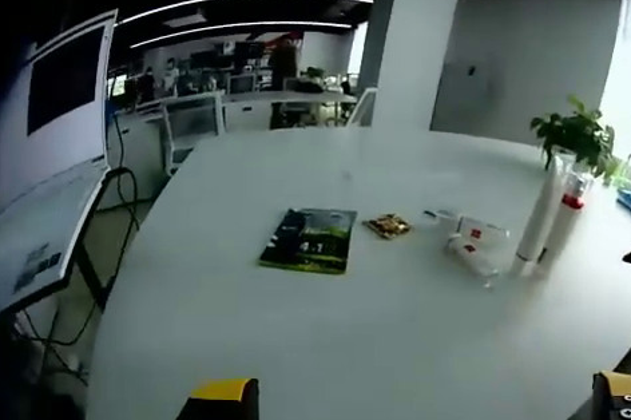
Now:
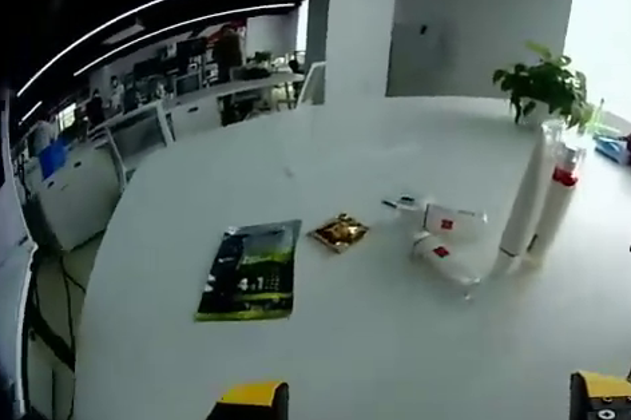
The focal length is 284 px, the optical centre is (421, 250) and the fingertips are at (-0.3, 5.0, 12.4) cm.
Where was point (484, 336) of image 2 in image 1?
[497, 313]
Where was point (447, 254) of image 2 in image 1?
[474, 250]
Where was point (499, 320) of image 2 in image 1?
[510, 305]
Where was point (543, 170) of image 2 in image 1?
[554, 195]
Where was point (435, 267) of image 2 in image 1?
[463, 259]
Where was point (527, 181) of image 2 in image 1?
[540, 202]
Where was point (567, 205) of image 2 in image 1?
[573, 226]
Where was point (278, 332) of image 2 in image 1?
[331, 285]
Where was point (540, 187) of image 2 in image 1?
[551, 208]
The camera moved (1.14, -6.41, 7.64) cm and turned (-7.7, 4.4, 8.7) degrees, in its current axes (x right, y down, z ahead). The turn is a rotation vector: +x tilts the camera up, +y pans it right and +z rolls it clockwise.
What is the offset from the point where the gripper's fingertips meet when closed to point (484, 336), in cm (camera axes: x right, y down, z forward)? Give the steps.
Same point in image 1: (497, 313)
Lens distortion: small
With the camera's turn undone = (497, 313) rotated by (7.7, -4.4, -8.7) degrees = (478, 263)
Shift in y = 263 - 336 = -73 px
Pixels from centre = 263 - 250 = 13 px
Depth = (focal length × move down - pixels from centre × move ahead) / shift = (284 × (-6.41) - 13 × 7.64) / (-73) = (-1820.44 - 99.32) / (-73) = -1919.76 / (-73) = 26.3 cm
Right of the camera ≈ 6.2 cm
Down from the camera ≈ 8.4 cm
From the fingertips = (right, down, depth) - fingertips = (6.2, 8.4, 26.3) - (-0.3, 5.0, 12.4) = (6.5, 3.4, 13.9) cm
Between the fingers? no
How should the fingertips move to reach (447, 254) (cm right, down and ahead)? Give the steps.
Same point in image 1: (474, 250)
Lens distortion: small
With the camera's turn undone = (474, 250) rotated by (7.7, -4.4, -8.7) degrees = (449, 206)
Shift in y = 206 - 254 = -48 px
Pixels from centre = 206 - 250 = -44 px
Depth = (focal length × move down - pixels from centre × move ahead) / shift = (284 × (-6.41) - (-44) × 7.64) / (-48) = (-1820.44 - (-336.16)) / (-48) = -1484.28 / (-48) = 30.9 cm
Right of the camera = (x - centre x) × depth / focal length = (447 - 421) × 30.9 / 284 = 2.8 cm
Down from the camera = (y - centre y) × depth / focal length = (254 - 250) × 30.9 / 284 = 0.4 cm
From the fingertips = (right, down, depth) - fingertips = (2.8, 0.4, 30.9) - (-0.3, 5.0, 12.4) = (3.1, -4.6, 18.5) cm
Between the fingers? no
